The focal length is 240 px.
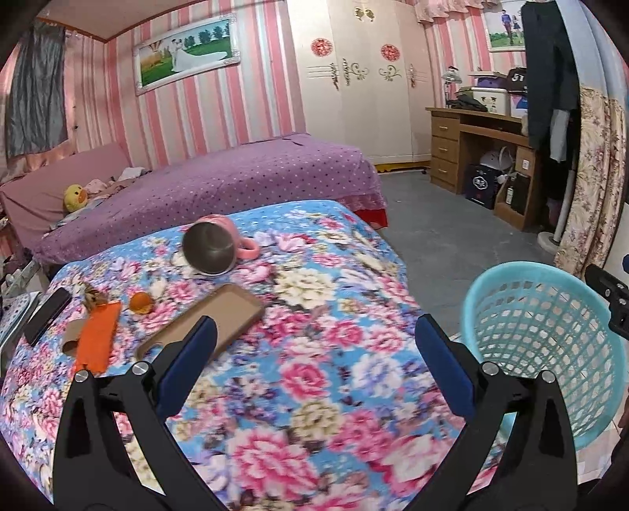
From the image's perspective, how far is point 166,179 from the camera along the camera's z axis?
1.288 meters

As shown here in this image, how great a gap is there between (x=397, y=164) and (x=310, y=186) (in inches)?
75.17

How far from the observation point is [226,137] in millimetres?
2517

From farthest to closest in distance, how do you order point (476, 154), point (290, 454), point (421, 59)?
point (421, 59) → point (476, 154) → point (290, 454)

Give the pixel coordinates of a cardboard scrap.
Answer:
[72,337]

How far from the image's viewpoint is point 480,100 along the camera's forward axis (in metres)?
1.402

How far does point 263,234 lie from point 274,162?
0.721 m

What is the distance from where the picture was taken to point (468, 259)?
104.8 cm

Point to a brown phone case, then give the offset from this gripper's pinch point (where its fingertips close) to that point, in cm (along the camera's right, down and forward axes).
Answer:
(228,310), offset (-9.2, 3.0, 11.5)

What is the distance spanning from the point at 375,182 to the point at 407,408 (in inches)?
39.31

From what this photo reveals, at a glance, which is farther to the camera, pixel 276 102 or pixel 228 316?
pixel 276 102

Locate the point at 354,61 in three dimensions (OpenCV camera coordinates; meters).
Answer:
(0.402, -1.885, 1.865)

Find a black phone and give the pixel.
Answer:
[47,320]

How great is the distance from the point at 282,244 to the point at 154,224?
87.6 centimetres

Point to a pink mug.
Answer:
(214,245)

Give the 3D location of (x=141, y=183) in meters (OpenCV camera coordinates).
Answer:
(-1.378, -0.536, 1.533)

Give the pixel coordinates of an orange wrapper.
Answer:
(98, 337)

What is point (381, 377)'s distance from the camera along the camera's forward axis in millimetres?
162

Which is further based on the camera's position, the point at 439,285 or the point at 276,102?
the point at 276,102

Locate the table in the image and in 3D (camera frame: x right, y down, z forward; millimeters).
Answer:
(298, 393), at (-12, 107, 160)

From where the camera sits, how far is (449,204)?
162.3cm

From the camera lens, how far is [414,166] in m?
2.536

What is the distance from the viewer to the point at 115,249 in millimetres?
410
